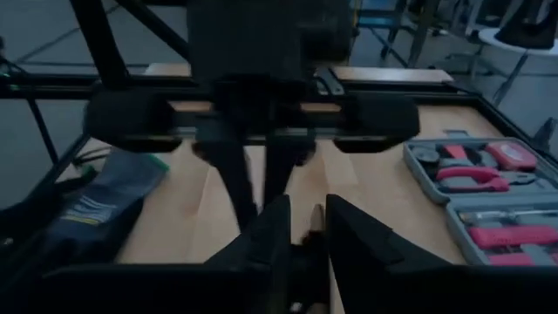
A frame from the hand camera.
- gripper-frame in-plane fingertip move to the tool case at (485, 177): Right: 26.8 cm, then down: 10.4 cm.
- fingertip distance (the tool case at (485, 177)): 38.6 cm.
